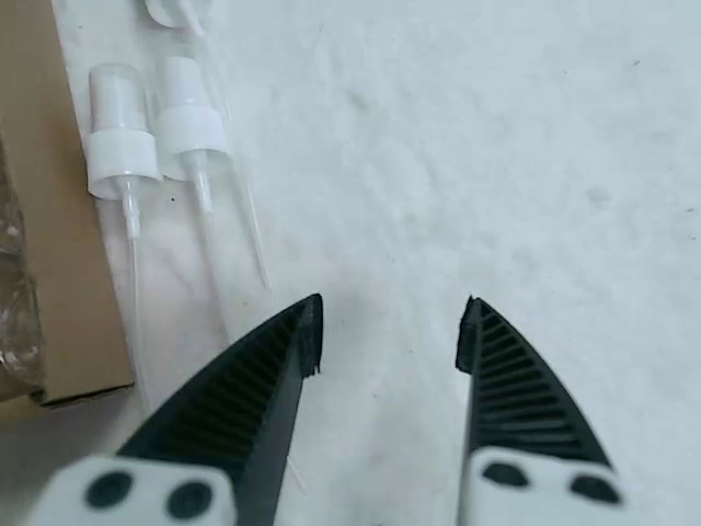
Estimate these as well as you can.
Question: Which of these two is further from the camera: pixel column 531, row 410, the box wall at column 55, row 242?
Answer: The box wall at column 55, row 242

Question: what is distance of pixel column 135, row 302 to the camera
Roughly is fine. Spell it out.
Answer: Eighteen centimetres

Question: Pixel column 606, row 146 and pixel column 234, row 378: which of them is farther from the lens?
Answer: Pixel column 606, row 146

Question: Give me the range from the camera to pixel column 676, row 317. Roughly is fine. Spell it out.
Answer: Seventeen centimetres

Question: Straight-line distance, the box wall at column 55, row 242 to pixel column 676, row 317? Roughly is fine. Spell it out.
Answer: Twenty centimetres

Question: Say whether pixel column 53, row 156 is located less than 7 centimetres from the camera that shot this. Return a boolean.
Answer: False

